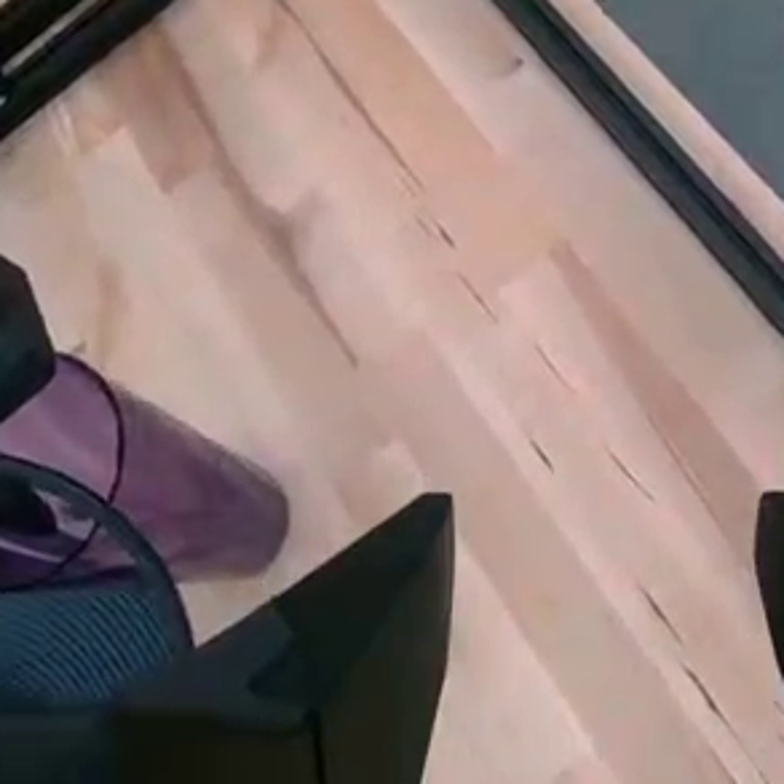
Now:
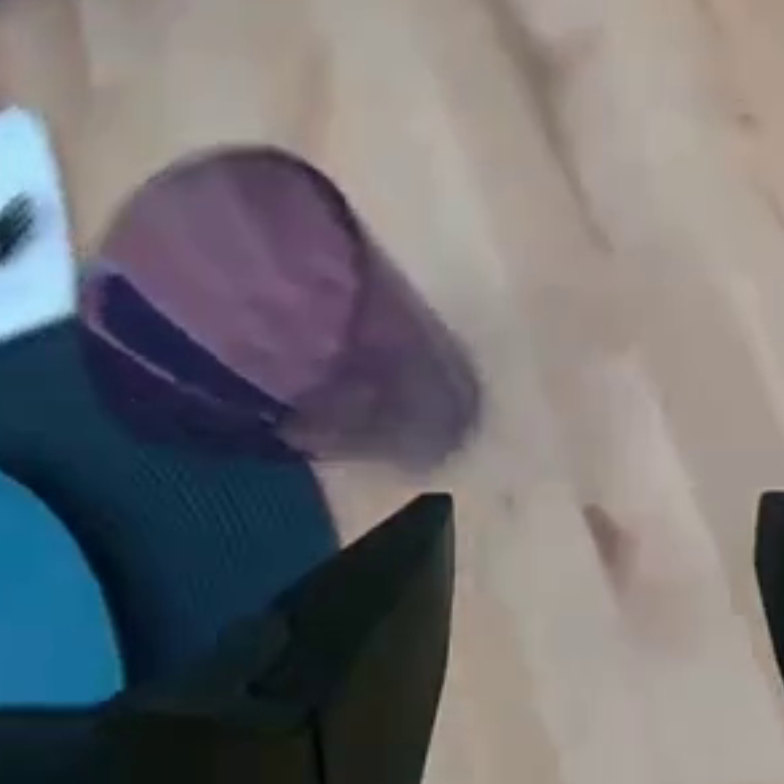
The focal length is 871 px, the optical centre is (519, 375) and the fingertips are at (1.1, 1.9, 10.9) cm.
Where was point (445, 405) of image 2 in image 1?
[247, 523]
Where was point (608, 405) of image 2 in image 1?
[386, 488]
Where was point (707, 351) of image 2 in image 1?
[450, 423]
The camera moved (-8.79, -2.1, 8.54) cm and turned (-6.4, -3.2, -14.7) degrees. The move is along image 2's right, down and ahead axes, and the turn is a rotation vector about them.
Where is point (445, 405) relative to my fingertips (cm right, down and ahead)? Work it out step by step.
In image 1: (247, 523)
Lens distortion: small
Without the rotation = (247, 523) rotated by (6.4, 3.2, 14.7) degrees = (286, 358)
Shift in x = 286 - 445 = -159 px
Pixels from centre = 286 - 519 = -233 px
Depth = (focal length * move right - pixels from centre * move ahead) / shift = (871 * (-8.79) - (-233) * 8.54) / (-159) = (-7656.09 - (-1989.82)) / (-159) = -5666.27 / (-159) = 35.6 cm
Right of the camera = (x - centre x) * depth / focal length = (445 - 519) * 35.6 / 871 = -3.0 cm
Down from the camera = (y - centre y) * depth / focal length = (405 - 375) * 35.6 / 871 = 1.2 cm
From the fingertips = (right, down, depth) - fingertips = (-3.0, 1.2, 35.6) - (1.1, 1.9, 10.9) = (-4.1, -0.7, 24.7) cm
Between the fingers? no
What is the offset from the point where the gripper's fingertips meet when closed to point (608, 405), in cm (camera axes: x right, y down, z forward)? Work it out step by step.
In image 1: (386, 488)
Lens distortion: small
Without the rotation = (386, 488) rotated by (6.4, 3.2, 14.7) degrees = (424, 360)
Shift in x = 424 - 608 = -184 px
Pixels from centre = 424 - 519 = -95 px
Depth = (focal length * move right - pixels from centre * move ahead) / shift = (871 * (-8.79) - (-95) * 8.54) / (-184) = (-7656.09 - (-811.3)) / (-184) = -6844.79 / (-184) = 37.2 cm
Right of the camera = (x - centre x) * depth / focal length = (608 - 519) * 37.2 / 871 = 3.8 cm
Down from the camera = (y - centre y) * depth / focal length = (405 - 375) * 37.2 / 871 = 1.3 cm
From the fingertips = (right, down, depth) - fingertips = (3.8, 1.3, 37.2) - (1.1, 1.9, 10.9) = (2.7, -0.6, 26.3) cm
Between the fingers? no
